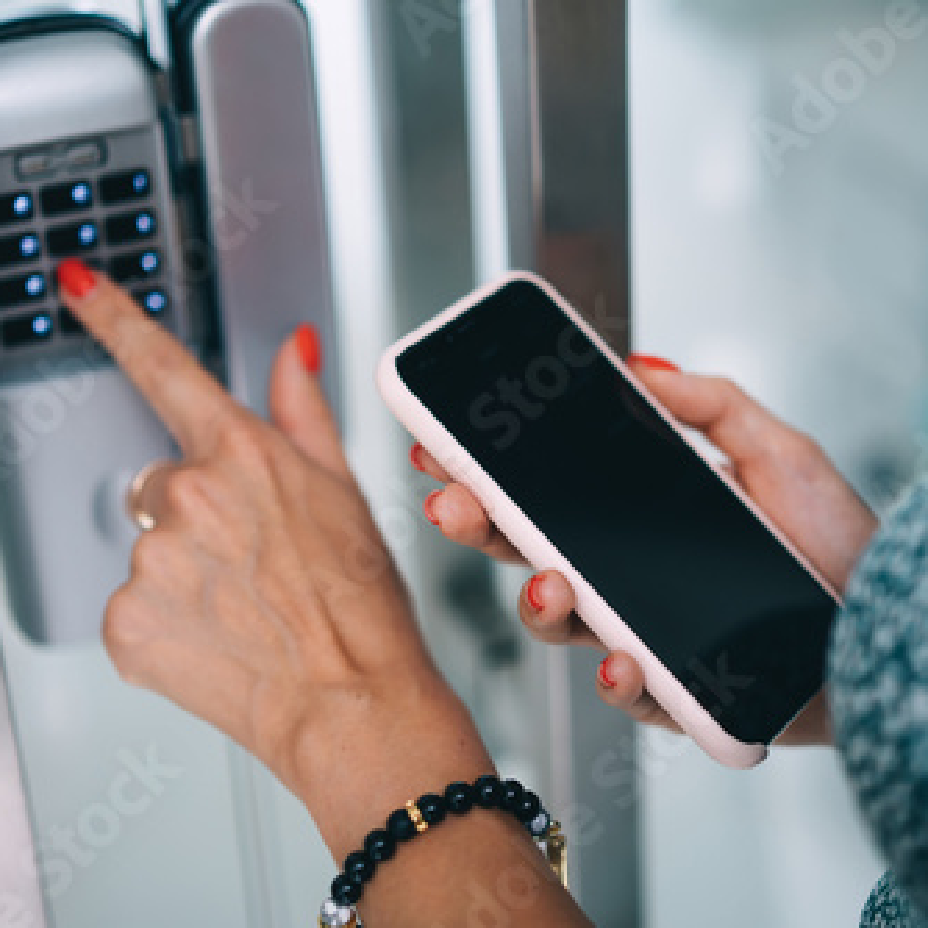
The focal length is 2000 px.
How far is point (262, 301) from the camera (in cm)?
55.3
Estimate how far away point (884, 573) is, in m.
0.359
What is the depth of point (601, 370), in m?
0.544
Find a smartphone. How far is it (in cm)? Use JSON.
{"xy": [618, 512], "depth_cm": 52.5}
